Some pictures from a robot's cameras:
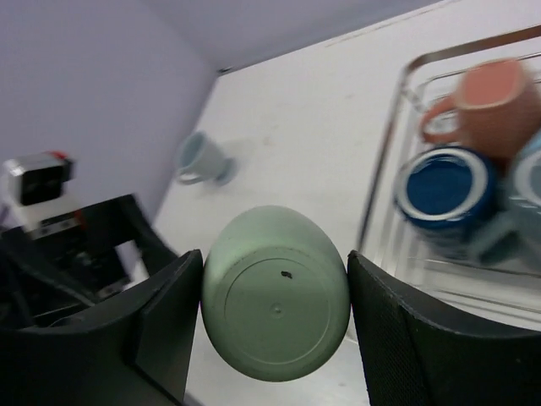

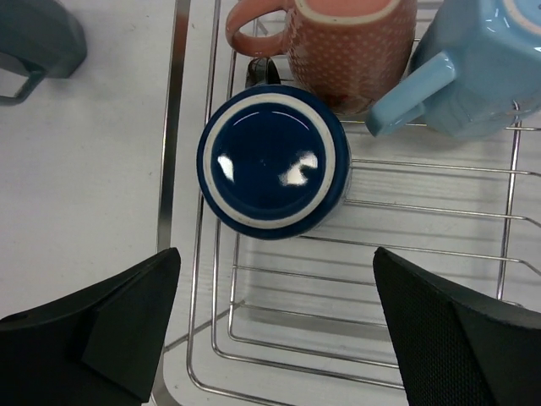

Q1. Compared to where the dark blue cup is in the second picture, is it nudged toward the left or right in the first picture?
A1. Right

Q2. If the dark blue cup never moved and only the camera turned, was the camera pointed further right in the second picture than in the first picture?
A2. Yes

